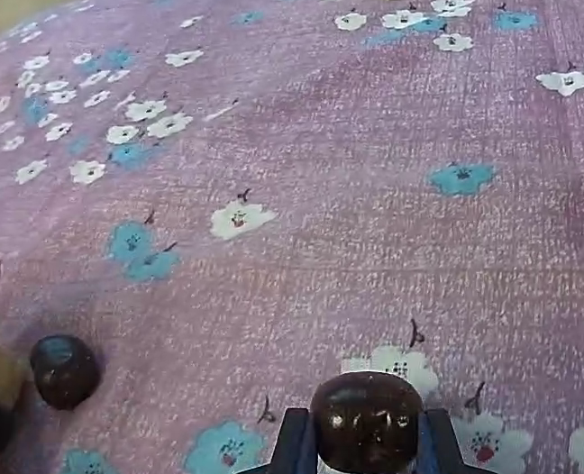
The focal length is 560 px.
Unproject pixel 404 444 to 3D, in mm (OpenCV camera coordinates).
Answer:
(24, 45, 112)

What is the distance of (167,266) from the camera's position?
21.2 cm

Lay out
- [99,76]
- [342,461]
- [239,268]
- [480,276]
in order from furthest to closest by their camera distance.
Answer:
[99,76] > [239,268] > [480,276] > [342,461]

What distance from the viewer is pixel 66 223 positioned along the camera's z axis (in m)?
0.256

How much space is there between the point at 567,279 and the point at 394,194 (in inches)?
2.90

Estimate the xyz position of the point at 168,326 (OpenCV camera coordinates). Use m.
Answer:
(-0.044, 0.031, 0.189)

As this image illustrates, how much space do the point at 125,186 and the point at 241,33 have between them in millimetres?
160

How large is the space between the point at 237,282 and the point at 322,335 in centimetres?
4.1

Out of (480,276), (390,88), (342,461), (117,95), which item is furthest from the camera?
(117,95)

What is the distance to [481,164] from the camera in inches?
8.04

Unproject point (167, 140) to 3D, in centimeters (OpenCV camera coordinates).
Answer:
(-6.6, -5.1, 28.4)

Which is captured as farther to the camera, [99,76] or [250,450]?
[99,76]

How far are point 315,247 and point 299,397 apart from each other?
0.195 ft

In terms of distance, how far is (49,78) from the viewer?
0.432 metres

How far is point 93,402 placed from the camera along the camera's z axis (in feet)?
0.576

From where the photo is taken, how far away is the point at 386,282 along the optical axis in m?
0.177

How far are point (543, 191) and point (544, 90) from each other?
0.071 meters

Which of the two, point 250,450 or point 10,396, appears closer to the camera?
point 250,450

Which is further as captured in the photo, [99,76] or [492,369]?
[99,76]

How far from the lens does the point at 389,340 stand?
161 mm

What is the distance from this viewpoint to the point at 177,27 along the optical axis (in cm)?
42.2

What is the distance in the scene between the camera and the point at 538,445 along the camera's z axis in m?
0.124

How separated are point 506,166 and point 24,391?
203mm
